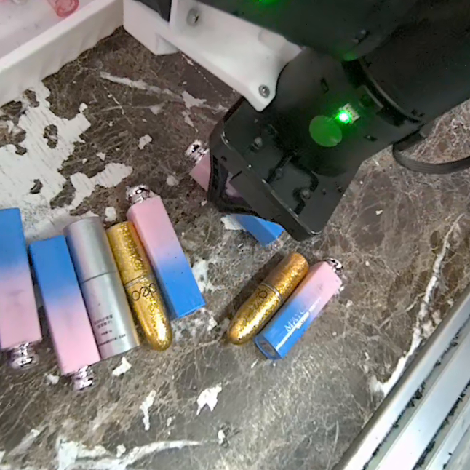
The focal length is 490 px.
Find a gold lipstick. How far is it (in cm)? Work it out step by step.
Location: (265, 298)
Edge pixels: (230, 341), (303, 257)
Apparent size = sqrt((303 - 230)**2 + (341 - 257)**2) = 111 px
Actual size ~ 7.3 cm
Distance = focal length * actual size / apparent size = 490 * 7.3 / 111 = 32.2 cm
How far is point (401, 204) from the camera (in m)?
0.403
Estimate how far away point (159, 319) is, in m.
0.283
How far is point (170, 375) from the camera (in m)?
0.295
